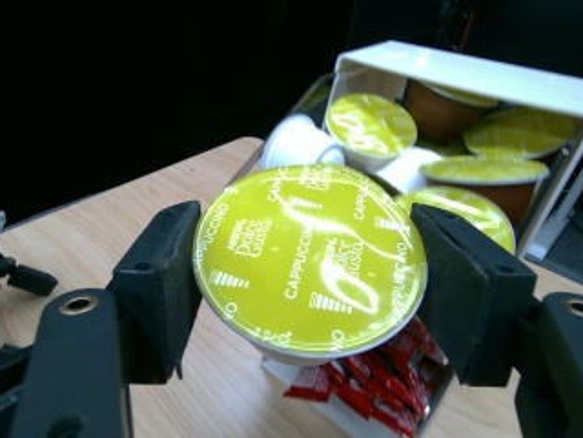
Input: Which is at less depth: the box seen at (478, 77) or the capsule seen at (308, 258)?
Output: The capsule
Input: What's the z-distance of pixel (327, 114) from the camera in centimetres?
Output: Approximately 23.0 cm
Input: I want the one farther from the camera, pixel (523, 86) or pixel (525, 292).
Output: Pixel (523, 86)
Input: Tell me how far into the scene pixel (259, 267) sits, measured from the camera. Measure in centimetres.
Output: Approximately 7.6 cm
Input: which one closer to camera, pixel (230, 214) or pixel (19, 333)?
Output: Pixel (230, 214)
